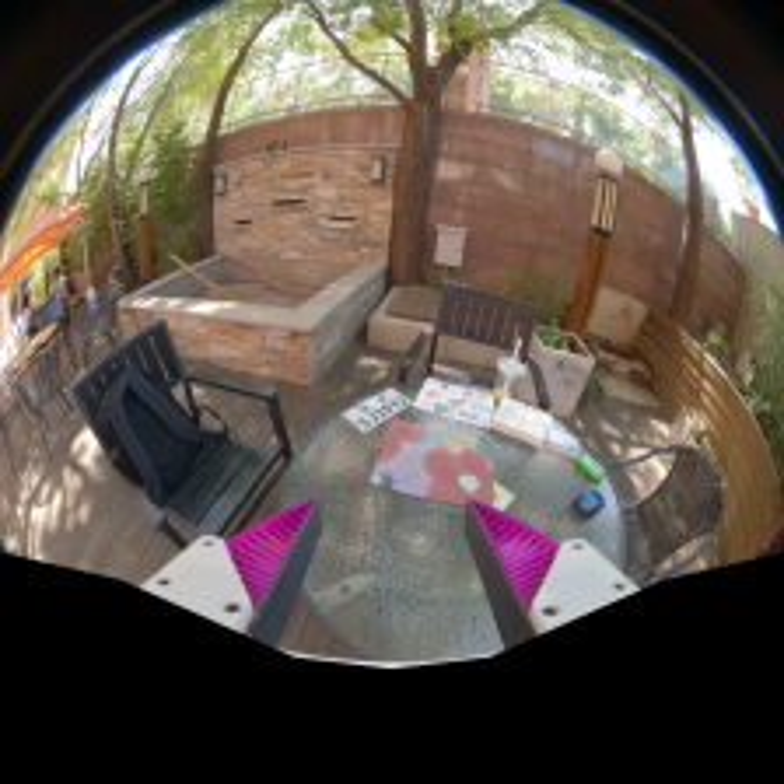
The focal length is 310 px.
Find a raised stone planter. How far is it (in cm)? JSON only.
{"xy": [253, 316], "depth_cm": 185.8}
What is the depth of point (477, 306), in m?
1.382
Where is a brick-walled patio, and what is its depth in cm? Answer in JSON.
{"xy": [526, 194], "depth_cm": 260.5}
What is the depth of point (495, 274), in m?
3.228
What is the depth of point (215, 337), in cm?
200.1
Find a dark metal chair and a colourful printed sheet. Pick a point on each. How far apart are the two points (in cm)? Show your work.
Dark metal chair: at (222, 495), depth ~ 84.6 cm
Colourful printed sheet: at (442, 463), depth ~ 65.3 cm
Offset across the image ~ 68.9 cm
Depth offset = 84.6 - 65.3 = 19.3 cm
Distance = sqrt(offset across the image**2 + depth offset**2) = sqrt(68.9**2 + 19.3**2) = 71.6 cm
